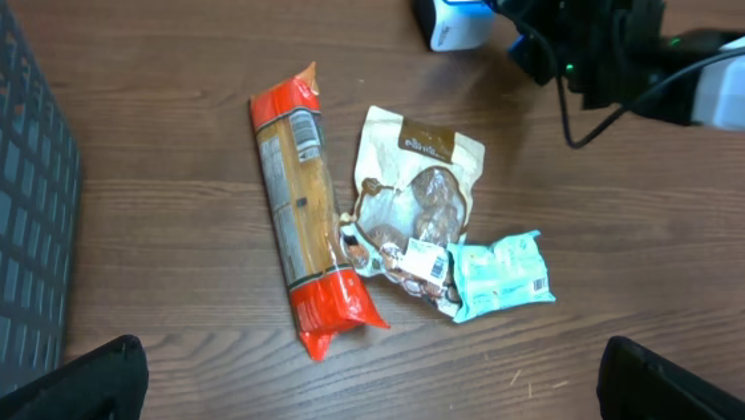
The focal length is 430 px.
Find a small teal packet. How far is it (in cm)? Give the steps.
Pixel: (501, 270)
Endpoints: (490, 246), (504, 309)
Size in the image = sqrt((504 - 490)^2 + (309 - 246)^2) = 65 px
Real size: about 6.6 cm
Distance = focal length * real size / size in the image = 430 * 6.6 / 65 = 43.7 cm
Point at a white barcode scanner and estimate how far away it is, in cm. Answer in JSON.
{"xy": [453, 13], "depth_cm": 55.8}
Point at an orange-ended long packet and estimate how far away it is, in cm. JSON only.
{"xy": [330, 297], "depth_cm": 38.9}
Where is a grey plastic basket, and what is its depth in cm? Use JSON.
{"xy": [8, 148], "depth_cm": 26.8}
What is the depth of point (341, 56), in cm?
57.3
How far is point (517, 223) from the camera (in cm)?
51.9
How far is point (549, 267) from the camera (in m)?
0.503
